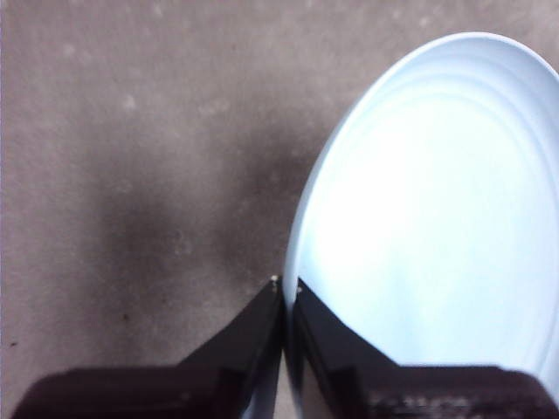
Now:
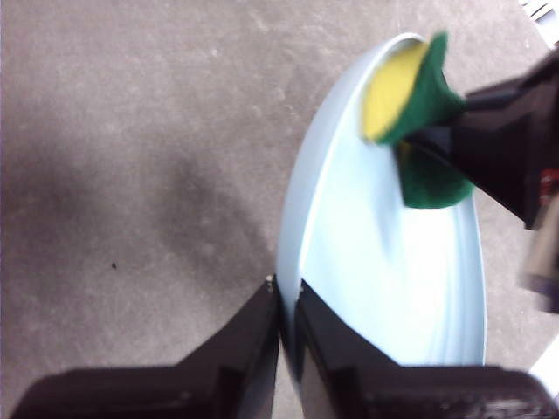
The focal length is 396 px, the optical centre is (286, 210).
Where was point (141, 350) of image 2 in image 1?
hidden
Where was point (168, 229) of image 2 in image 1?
hidden
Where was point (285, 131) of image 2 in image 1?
hidden
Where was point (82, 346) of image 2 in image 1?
hidden
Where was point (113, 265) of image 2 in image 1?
hidden
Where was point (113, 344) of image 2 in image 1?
hidden
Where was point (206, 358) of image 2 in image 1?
on the gripper
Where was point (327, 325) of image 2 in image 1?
on the gripper
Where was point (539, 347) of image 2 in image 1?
out of view
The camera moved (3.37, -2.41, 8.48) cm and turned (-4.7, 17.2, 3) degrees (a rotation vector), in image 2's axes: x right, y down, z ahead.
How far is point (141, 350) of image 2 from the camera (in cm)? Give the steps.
Same point in image 1: hidden, so can't triangulate
Depth by eye ≈ 24.7 cm
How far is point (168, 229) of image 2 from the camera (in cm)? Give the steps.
Same point in image 1: hidden, so can't triangulate
Depth by eye ≈ 28.3 cm
